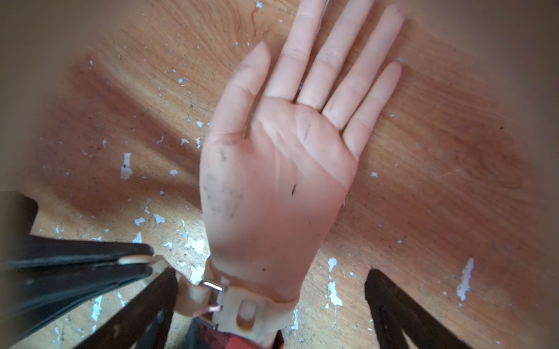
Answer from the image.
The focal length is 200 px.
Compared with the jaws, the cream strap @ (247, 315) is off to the left.
